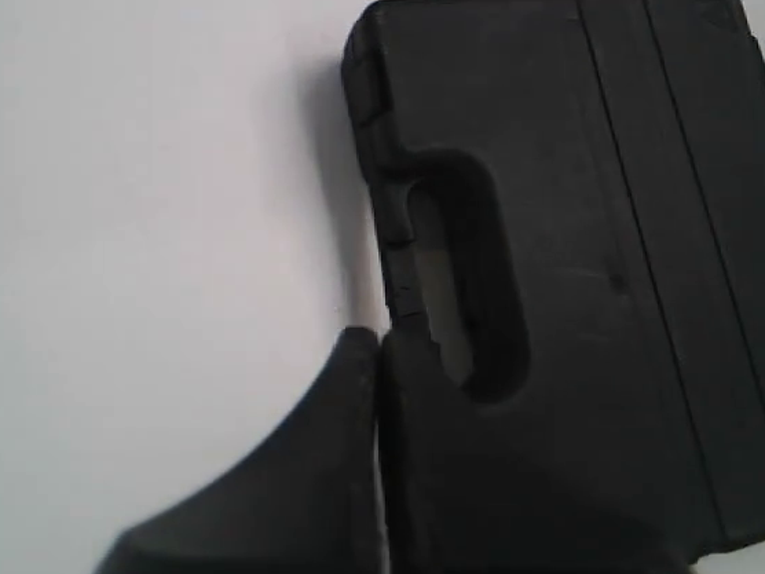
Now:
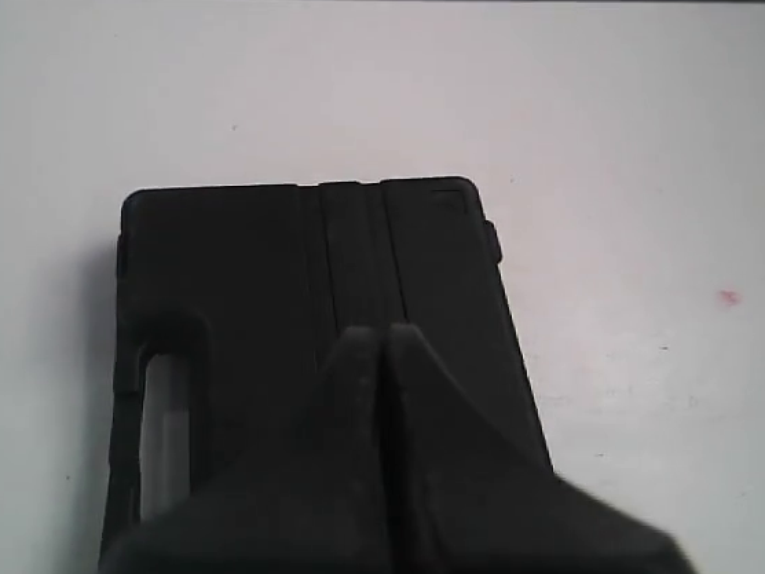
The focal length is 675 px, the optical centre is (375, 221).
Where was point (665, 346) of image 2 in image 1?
hidden
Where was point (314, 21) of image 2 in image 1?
out of view
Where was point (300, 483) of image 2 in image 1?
on the gripper
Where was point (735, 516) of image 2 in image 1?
hidden
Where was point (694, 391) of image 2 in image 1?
hidden
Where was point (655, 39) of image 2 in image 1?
out of view
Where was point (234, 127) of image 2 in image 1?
out of view
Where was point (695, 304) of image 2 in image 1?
hidden
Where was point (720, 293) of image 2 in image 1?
hidden
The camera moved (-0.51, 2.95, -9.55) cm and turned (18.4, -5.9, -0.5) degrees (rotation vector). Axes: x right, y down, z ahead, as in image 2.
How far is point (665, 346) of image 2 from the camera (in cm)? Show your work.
In image 1: hidden, so can't triangulate
Estimated depth: about 45.5 cm
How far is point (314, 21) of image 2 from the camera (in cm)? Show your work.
In image 1: out of view, so can't triangulate
Estimated depth: about 57.0 cm
